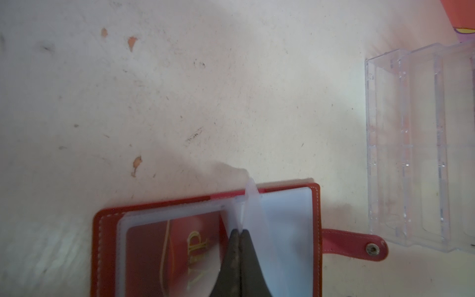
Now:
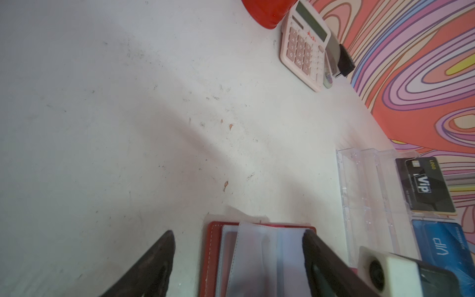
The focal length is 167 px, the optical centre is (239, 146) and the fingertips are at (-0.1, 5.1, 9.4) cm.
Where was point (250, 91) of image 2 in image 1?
out of view
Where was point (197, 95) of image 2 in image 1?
out of view
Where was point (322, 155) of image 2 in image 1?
[340, 71]
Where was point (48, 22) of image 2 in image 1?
out of view
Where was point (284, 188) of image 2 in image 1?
[266, 142]
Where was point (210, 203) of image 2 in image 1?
[104, 201]
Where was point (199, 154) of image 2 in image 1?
[53, 117]
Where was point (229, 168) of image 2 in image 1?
[140, 132]
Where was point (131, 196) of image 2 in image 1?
out of view
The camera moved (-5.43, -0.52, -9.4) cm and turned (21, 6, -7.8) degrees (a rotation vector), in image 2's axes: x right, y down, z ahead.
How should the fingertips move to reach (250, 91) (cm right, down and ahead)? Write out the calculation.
Same point in image 1: out of view, so can't triangulate
Estimated depth: about 23.1 cm
Right of the camera: about 1.5 cm
Down from the camera: about -7.0 cm
Offset = (right, down, depth) - fingertips = (1.5, -7.0, 23.1) - (-0.1, 5.1, 9.4) = (1.6, -12.1, 13.7) cm
Would closing now pinch that exact spot? no
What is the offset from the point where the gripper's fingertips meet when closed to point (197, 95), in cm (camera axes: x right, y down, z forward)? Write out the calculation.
Same point in image 1: out of view, so can't triangulate
Estimated depth: about 18.0 cm
Right of the camera: about -4.6 cm
Down from the camera: about -5.1 cm
Offset = (right, down, depth) - fingertips = (-4.6, -5.1, 18.0) - (-0.1, 5.1, 9.4) = (-4.5, -10.2, 8.6) cm
Would closing now pinch that exact spot? no
